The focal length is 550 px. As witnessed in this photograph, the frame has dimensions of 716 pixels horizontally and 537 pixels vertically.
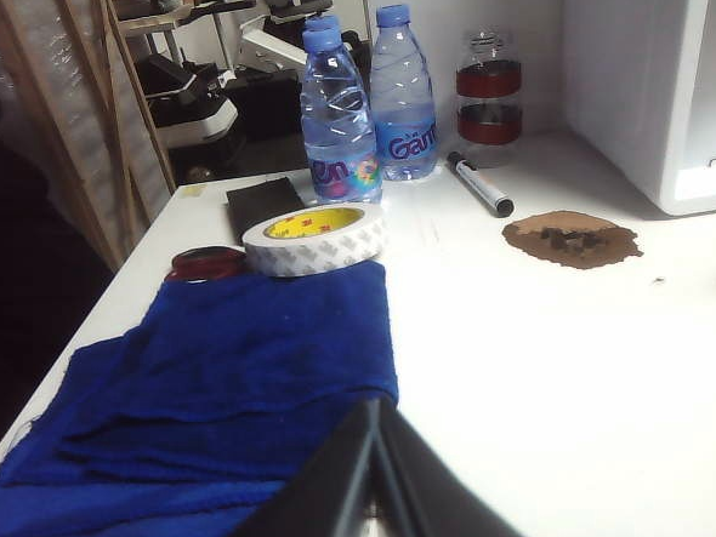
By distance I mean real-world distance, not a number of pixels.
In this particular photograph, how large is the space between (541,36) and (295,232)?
14.27 inches

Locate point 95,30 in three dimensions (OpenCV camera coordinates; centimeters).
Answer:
(-91.2, -82.7, 196.4)

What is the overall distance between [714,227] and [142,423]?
0.415m

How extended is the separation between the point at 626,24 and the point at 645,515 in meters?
0.393

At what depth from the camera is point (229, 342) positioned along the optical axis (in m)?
0.363

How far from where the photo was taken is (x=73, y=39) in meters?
1.836

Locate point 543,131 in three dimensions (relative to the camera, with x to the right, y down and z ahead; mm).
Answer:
(216, -160, 641)

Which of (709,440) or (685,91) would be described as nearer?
(709,440)

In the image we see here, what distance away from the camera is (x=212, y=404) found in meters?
0.322

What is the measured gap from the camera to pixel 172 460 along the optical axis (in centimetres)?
29.9

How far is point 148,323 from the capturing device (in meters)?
0.389

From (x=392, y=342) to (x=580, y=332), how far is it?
0.117 metres

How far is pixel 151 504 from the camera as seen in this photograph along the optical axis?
0.285 meters

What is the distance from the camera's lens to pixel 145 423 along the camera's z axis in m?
0.322

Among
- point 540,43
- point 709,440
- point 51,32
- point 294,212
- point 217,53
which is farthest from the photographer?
point 217,53

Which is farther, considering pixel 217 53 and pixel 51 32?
pixel 217 53

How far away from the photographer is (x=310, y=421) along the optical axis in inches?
11.82

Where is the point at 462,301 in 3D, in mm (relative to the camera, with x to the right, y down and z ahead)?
(73, 23, 382)

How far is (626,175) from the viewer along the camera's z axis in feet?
1.617

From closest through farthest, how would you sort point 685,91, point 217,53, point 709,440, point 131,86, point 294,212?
point 709,440 → point 685,91 → point 294,212 → point 131,86 → point 217,53

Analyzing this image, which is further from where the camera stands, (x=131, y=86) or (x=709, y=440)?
(x=131, y=86)

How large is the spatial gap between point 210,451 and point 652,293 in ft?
0.939

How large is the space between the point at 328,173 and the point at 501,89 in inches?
7.97
